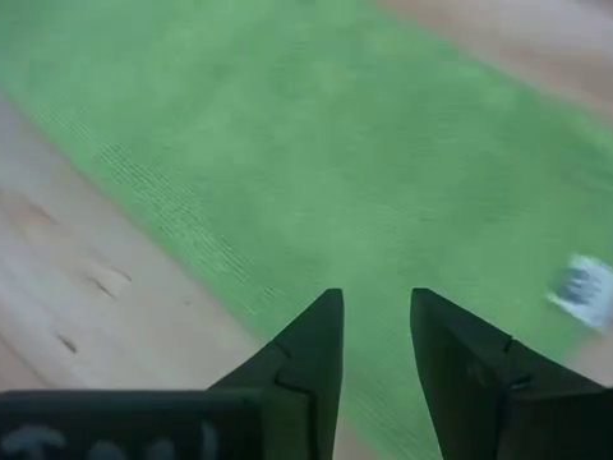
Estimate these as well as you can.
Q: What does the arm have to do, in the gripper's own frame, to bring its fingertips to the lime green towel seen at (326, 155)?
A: 1.5 centimetres left, 2.2 centimetres up and 9.4 centimetres forward
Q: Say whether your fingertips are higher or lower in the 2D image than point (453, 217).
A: Lower
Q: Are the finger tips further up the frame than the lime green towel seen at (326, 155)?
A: No
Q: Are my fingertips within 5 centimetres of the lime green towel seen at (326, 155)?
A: No
